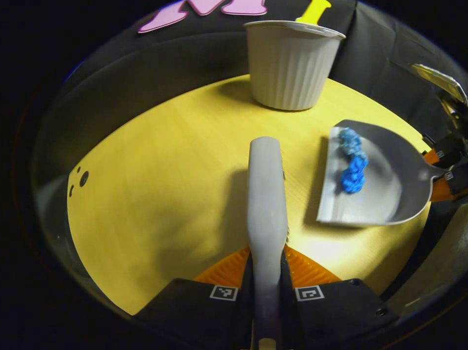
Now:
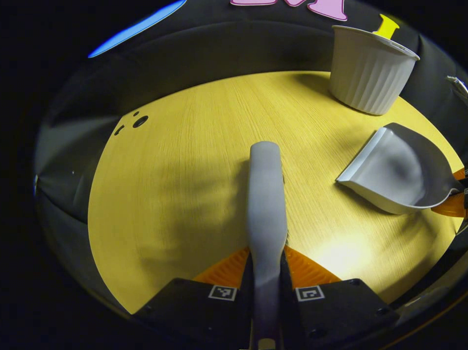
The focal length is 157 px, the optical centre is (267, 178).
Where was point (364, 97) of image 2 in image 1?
[287, 93]
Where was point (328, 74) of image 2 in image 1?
[248, 77]
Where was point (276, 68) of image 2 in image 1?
[195, 86]
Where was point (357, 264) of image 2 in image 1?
hidden
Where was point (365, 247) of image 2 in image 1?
[320, 254]
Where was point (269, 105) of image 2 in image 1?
[190, 131]
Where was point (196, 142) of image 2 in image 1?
[135, 190]
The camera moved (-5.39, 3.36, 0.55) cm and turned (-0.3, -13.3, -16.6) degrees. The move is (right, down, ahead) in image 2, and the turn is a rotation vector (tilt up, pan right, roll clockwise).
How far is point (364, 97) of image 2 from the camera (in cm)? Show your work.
Same point in image 1: (287, 93)
Lens distortion: too large to triangulate
Depth by eye ≈ 24.7 cm
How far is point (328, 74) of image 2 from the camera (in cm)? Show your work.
Same point in image 1: (248, 77)
Lens distortion: too large to triangulate
Depth by eye ≈ 40.4 cm
